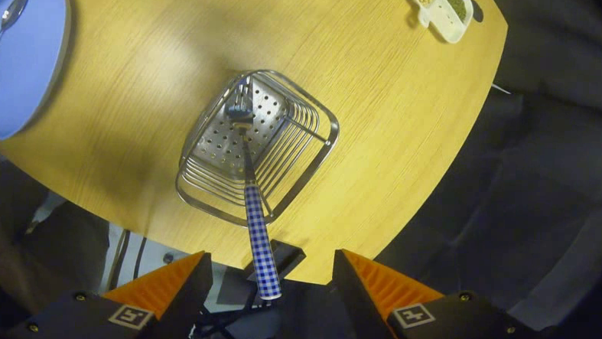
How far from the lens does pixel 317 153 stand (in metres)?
0.269

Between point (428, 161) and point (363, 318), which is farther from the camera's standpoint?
point (428, 161)

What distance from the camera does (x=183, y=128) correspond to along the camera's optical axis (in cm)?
21.2

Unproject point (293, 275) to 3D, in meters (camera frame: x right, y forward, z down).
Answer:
(-0.008, 0.357, 0.194)

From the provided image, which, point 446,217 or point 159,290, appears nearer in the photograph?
point 159,290

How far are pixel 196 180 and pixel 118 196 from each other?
0.321 ft

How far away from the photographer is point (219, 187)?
0.249 metres

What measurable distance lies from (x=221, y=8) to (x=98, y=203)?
27.5cm

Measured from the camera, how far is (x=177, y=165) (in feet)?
0.736

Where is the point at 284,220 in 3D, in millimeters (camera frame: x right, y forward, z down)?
(-20, 299, 73)

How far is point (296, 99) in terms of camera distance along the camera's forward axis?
231 mm

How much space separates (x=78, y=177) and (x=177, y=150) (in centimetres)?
13.6

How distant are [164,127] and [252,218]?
5.47 inches

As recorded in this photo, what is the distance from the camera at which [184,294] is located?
94mm

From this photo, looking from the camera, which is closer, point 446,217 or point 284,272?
point 284,272

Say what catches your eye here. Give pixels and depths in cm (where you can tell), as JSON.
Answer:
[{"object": "fork", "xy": [258, 215], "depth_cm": 15.2}, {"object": "wire cutlery holder", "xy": [258, 144]}, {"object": "spoon", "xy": [15, 10]}, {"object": "wooden table", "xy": [210, 4], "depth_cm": 16.5}, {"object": "blue plate", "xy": [25, 65]}]

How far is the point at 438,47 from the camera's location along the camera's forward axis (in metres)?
0.264

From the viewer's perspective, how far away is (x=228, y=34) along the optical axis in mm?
186
